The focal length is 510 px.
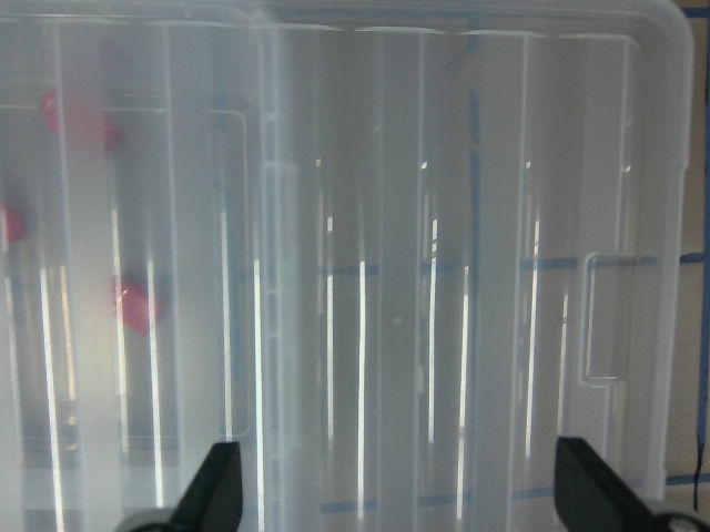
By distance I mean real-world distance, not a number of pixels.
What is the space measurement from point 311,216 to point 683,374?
1.367 feet

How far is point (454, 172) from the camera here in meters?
0.491

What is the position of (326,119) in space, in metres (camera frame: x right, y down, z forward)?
(-0.033, -0.134, 0.478)

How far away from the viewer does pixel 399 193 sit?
48.9 cm

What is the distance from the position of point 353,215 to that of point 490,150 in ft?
0.480

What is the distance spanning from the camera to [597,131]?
498 millimetres

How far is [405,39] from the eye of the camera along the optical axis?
47.6 centimetres

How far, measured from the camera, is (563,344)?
51.7cm

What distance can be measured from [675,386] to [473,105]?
357 millimetres

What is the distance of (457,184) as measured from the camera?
0.493 metres

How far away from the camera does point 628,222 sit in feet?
1.670

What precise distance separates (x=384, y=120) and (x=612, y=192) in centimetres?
23.6

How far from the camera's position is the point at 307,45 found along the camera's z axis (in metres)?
0.470

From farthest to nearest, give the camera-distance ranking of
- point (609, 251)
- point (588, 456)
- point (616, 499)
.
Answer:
point (609, 251), point (588, 456), point (616, 499)

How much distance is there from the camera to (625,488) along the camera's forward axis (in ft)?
0.382

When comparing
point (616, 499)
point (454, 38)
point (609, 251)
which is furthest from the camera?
point (609, 251)

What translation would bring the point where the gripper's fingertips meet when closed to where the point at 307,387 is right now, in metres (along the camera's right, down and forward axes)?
(-0.063, 0.062, 0.342)

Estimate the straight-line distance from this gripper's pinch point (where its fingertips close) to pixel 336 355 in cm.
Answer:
34.4

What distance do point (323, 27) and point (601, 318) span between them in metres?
0.392

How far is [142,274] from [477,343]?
0.327 meters

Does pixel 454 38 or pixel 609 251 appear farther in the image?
pixel 609 251

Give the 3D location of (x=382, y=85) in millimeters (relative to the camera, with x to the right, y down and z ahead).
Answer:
(19, -165, 478)

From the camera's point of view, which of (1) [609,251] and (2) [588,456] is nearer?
(2) [588,456]

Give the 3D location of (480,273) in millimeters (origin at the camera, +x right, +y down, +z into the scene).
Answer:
(117, 10, 503)

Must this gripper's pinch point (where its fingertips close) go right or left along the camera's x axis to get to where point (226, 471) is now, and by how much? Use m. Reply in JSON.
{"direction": "left", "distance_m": 0.045}

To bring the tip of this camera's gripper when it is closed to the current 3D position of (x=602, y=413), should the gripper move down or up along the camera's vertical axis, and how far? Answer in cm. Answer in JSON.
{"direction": "down", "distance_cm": 9.6}

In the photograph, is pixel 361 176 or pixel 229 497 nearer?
pixel 229 497
